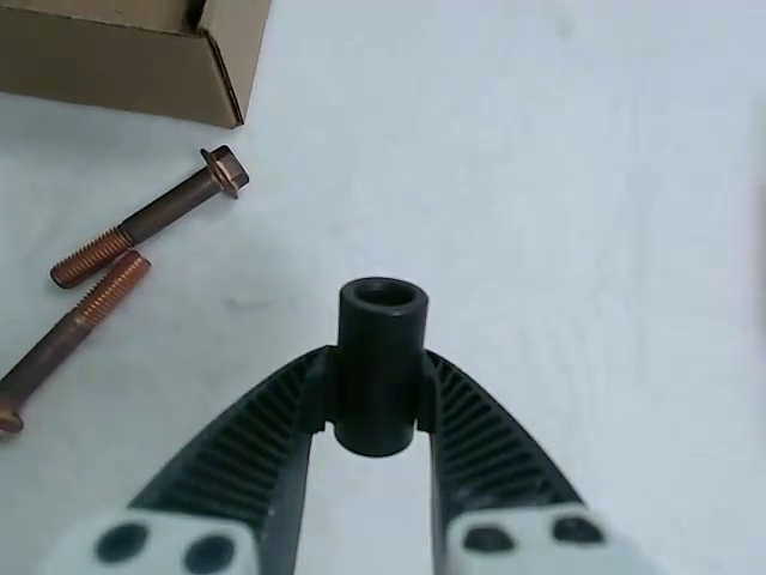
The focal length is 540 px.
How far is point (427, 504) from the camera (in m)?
0.18
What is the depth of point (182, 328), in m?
0.19
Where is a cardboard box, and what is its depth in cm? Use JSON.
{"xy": [176, 59], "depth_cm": 17.1}
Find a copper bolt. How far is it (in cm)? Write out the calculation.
Pixel: (224, 174)
Edge pixels: (58, 262), (239, 163)
Size in the image = √((239 − 58)² + (262 − 163)²) = 206 px
Actual size ≈ 7.4 cm
Distance = focal length × actual size / size in the image = 540 × 7.4 / 206 = 19.4 cm
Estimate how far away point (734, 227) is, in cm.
21.6
